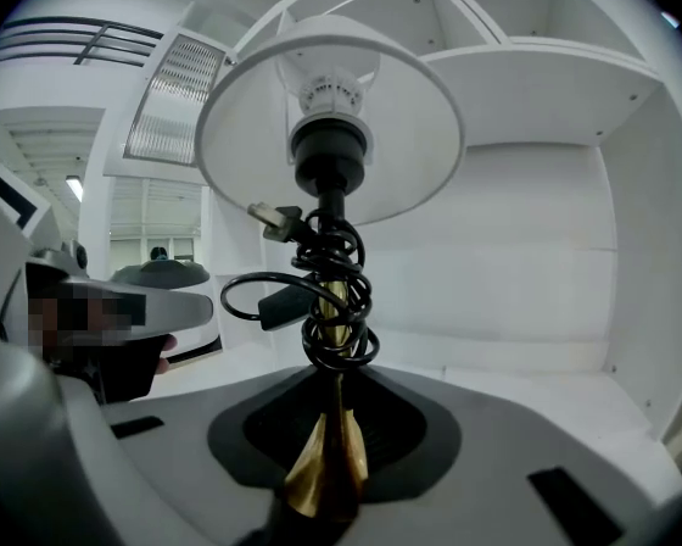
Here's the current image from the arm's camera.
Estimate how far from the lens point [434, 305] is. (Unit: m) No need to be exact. About 0.38 m.
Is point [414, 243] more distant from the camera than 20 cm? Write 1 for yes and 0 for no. 1
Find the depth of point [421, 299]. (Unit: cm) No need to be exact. About 39 cm.
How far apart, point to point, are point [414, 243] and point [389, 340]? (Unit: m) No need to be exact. About 0.24 m.
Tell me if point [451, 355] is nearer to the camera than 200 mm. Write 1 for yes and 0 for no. 0
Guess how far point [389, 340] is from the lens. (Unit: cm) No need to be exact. About 43 cm.
